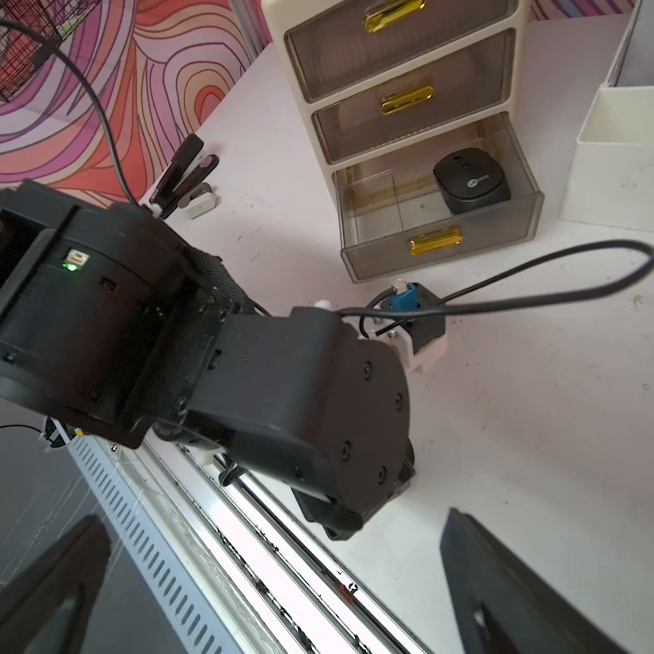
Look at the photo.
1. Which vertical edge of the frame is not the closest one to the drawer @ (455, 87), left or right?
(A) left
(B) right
A
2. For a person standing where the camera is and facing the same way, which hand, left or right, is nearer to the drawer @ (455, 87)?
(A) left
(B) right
B
